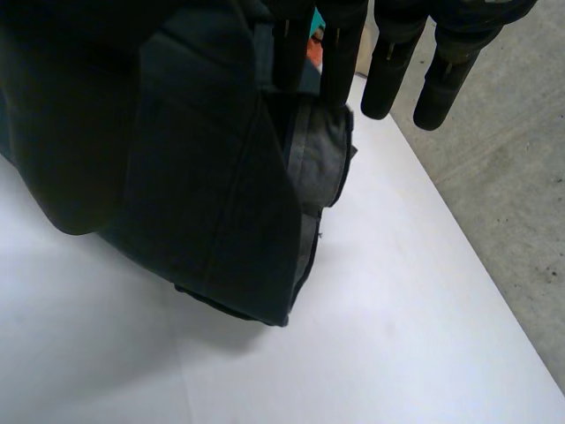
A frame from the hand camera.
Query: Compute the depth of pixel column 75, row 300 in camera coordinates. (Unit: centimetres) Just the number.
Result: 16.5
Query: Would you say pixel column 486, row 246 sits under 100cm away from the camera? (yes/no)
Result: Yes
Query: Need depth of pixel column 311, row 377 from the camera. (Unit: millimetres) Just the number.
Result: 224
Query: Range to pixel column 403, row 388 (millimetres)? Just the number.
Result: 274
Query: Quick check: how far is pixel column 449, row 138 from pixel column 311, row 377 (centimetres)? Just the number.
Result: 53.5
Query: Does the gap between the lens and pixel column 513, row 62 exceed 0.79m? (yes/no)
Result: No
